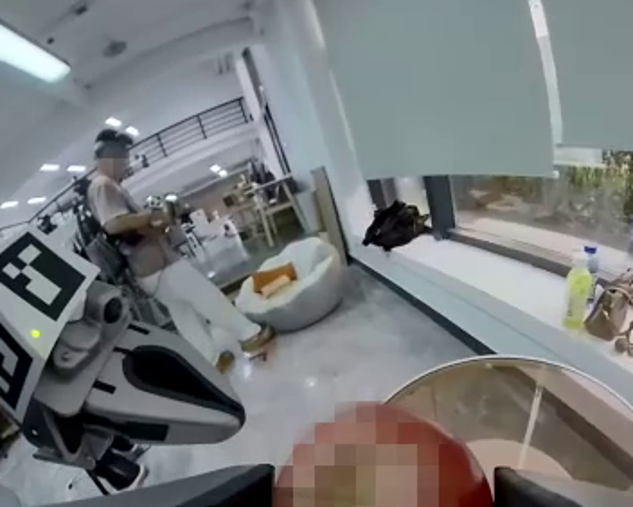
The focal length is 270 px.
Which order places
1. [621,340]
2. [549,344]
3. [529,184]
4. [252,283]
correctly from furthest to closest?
[252,283] → [529,184] → [549,344] → [621,340]

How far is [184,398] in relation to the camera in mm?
171

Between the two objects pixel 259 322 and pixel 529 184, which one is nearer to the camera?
pixel 529 184

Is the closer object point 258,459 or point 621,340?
point 621,340

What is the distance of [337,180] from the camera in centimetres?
260.0

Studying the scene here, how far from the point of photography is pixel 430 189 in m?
1.614

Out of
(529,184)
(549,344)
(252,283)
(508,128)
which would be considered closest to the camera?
(549,344)

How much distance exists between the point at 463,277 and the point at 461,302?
14.7cm

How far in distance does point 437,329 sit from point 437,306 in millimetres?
154

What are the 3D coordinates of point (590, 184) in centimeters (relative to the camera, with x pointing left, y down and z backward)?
(-96.2, -33.7, -72.1)

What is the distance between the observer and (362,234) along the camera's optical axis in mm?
2610

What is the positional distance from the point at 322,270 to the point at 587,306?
1718 mm

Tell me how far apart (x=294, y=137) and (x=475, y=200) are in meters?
2.691

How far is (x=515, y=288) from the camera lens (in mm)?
893

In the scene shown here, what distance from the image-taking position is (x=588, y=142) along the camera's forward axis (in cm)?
58.4

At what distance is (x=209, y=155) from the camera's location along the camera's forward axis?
29.383ft

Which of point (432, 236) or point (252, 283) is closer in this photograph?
point (432, 236)

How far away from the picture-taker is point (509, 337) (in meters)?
0.867

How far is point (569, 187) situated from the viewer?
825 mm

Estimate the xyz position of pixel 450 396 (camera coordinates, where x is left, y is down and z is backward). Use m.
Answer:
(-0.318, 0.335, -0.534)

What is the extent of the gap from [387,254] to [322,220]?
1.846 metres

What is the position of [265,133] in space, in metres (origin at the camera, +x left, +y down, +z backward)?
(1.531, -3.488, -8.209)

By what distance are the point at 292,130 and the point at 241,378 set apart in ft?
9.739
